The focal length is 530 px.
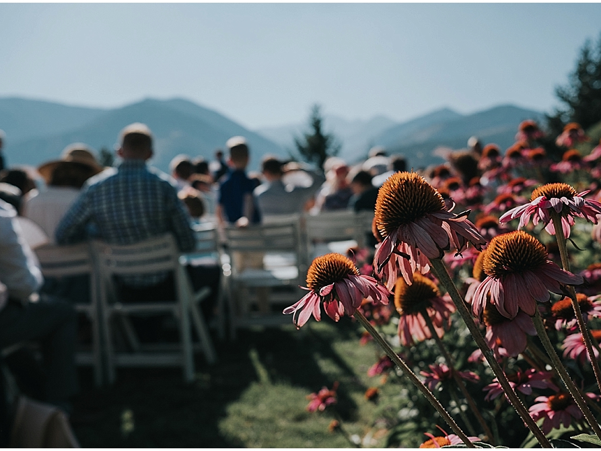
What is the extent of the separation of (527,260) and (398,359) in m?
0.24

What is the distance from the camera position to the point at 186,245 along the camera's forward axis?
3.81 meters

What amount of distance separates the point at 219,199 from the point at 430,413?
3.75 metres

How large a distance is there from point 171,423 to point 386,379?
1334 millimetres

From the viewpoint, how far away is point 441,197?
2.68ft

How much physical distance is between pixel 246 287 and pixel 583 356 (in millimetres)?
4148

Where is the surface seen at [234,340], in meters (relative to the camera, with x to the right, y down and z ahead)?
(-0.59, 1.03, 4.66)

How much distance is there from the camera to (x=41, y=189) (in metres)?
4.29

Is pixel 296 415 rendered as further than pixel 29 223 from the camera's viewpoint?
No

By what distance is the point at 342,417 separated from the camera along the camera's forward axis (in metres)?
2.91

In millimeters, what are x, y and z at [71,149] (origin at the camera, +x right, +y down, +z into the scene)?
(-2029, -671, 4617)

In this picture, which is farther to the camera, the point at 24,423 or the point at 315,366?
the point at 315,366

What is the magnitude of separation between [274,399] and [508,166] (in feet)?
7.66

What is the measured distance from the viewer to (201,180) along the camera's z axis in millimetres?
6940

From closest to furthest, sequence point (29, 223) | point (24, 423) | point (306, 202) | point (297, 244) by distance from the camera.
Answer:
point (24, 423) < point (29, 223) < point (297, 244) < point (306, 202)

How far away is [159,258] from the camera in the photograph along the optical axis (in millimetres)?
3711

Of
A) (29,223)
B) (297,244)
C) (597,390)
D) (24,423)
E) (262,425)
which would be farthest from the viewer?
(297,244)

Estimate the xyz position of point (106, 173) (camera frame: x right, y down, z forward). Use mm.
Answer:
(-1416, -381, 3808)

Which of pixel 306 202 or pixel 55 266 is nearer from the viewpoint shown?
pixel 55 266

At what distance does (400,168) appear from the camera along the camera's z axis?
626 cm

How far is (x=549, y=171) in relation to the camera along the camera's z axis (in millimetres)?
4118

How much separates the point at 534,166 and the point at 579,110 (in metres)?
17.0

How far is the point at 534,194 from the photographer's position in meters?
0.98
